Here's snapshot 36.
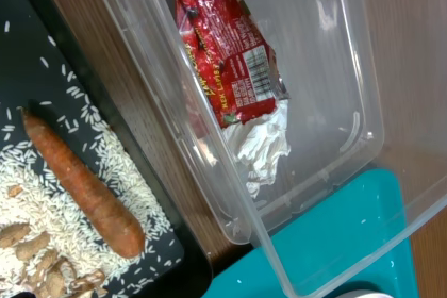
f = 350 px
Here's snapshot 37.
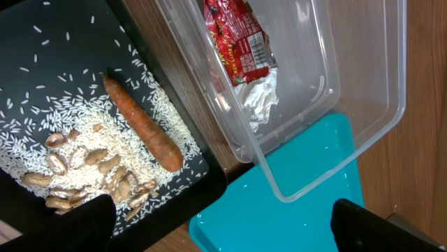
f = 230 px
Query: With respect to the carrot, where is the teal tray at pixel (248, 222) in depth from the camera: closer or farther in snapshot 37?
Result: farther
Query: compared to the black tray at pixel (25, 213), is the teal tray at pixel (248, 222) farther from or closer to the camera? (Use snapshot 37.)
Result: farther
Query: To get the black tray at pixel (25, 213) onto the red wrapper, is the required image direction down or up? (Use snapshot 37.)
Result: up
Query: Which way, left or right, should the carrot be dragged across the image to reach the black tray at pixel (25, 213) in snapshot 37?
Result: left
